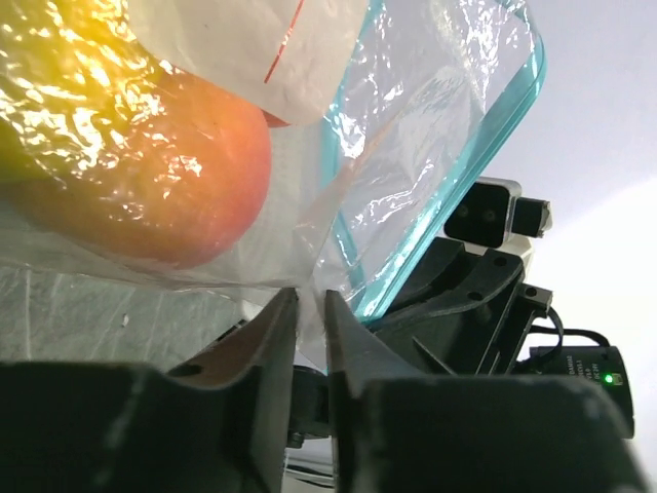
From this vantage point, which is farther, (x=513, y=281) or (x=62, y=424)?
(x=513, y=281)

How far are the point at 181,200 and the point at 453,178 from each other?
11.2cm

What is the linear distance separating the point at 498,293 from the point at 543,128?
2.035 ft

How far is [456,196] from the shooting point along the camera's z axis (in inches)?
6.62

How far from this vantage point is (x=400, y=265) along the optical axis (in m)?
0.161

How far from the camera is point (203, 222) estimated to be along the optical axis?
0.344ft

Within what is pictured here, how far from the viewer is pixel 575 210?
711 millimetres

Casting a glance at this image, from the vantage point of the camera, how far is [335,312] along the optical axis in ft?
0.379

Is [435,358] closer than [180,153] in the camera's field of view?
No

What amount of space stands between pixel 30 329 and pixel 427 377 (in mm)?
242

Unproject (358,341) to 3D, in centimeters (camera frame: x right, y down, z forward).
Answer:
(0.7, 2.2, 9.4)

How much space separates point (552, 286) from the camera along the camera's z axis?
0.725 m

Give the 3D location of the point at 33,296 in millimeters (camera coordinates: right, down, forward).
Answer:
(-154, 25, 208)

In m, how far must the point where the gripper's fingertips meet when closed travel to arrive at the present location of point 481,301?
0.094

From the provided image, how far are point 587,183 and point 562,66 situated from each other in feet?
0.690

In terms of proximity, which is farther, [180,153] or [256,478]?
[180,153]

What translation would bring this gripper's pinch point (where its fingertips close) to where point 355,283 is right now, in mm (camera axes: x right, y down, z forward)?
(17, -4, 5)

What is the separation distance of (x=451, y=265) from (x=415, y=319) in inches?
2.55

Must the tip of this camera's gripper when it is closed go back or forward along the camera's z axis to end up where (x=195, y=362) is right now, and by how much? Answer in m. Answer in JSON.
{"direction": "back", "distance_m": 0.070}

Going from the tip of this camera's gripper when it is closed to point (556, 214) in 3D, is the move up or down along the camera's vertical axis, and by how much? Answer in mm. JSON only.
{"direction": "up", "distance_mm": 80}

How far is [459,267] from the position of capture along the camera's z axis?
0.741 feet

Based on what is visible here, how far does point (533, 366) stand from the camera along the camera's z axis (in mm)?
258

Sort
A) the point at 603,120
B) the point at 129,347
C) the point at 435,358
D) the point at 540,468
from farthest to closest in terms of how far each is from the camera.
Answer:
the point at 603,120 → the point at 129,347 → the point at 435,358 → the point at 540,468

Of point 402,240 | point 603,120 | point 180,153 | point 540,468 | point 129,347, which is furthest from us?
point 603,120

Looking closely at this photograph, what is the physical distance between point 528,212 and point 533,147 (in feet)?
1.786

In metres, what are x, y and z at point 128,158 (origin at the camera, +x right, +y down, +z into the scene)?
(-0.044, -0.020, 0.088)

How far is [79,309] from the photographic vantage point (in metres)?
0.246
